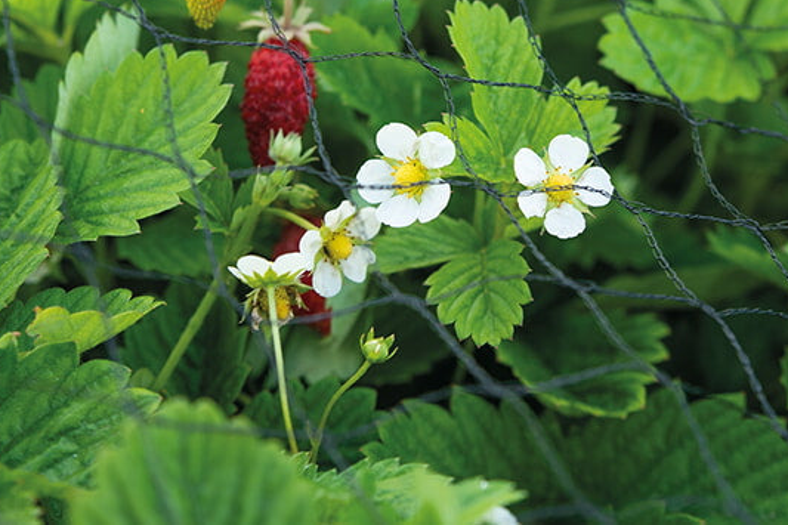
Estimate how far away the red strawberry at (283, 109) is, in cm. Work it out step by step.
Endpoints: (287, 38), (268, 166)
Physical size ≈ 2.2 cm
Apparent size = √((287 - 268)² + (166 - 38)²) = 129 px
Focal length ≈ 3290 px
Depth = focal length · physical size / apparent size = 3290 · 2.2 / 129 = 56.1 cm
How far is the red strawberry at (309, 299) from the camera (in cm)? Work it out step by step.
Endpoints: (307, 215), (321, 337)
Physical size ≈ 2.1 cm
Apparent size = √((321 - 307)² + (337 - 215)²) = 123 px
Depth = focal length · physical size / apparent size = 3290 · 2.1 / 123 = 56.2 cm
